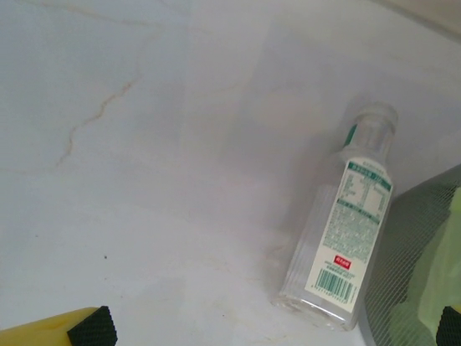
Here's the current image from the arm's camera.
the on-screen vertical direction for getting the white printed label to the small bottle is down
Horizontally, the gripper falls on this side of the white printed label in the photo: left
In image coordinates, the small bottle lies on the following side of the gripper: right.
